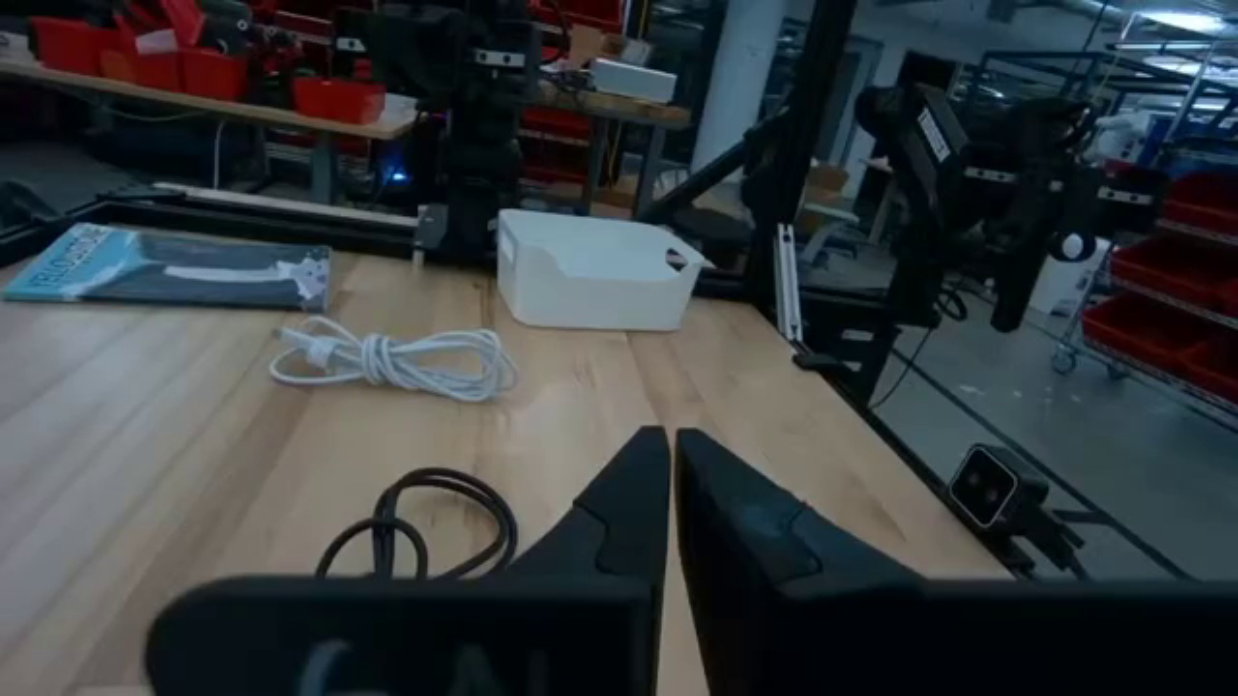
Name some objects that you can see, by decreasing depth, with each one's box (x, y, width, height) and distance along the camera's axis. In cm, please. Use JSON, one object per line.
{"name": "white box", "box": [590, 58, 87, 46], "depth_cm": 228.5}
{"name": "red plastic bin", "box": [180, 48, 68, 53], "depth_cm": 185.0}
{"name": "red plastic bin", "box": [31, 17, 73, 58], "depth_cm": 181.9}
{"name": "white box", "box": [497, 209, 211, 122], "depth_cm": 68.2}
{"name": "white cable", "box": [269, 317, 249, 85], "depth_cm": 46.6}
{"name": "black cable", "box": [315, 468, 203, 112], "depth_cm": 30.9}

